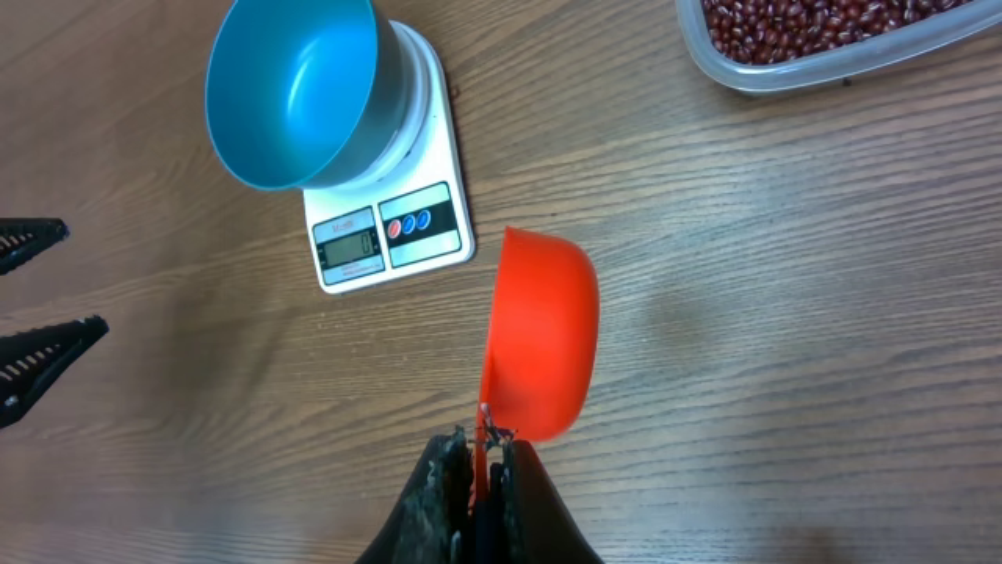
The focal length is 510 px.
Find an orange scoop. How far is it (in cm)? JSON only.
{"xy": [544, 314], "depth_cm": 12.3}
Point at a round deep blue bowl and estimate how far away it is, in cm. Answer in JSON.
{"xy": [304, 83], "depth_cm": 43.0}
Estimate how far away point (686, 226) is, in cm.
33.5
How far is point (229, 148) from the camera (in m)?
0.39
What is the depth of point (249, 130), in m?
0.41
